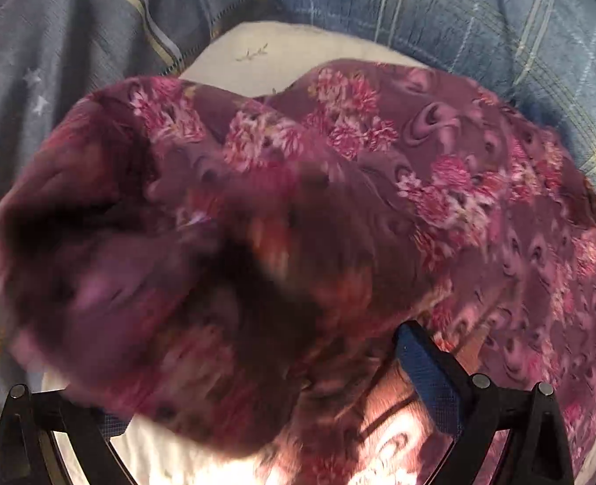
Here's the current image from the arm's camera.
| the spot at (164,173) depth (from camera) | 10.5 cm. |
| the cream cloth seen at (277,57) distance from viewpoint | 15.4 cm. |
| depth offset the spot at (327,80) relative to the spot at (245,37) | -2.9 cm. |
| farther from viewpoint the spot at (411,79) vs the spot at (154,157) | The spot at (411,79). |
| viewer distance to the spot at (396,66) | 14.0 cm. |
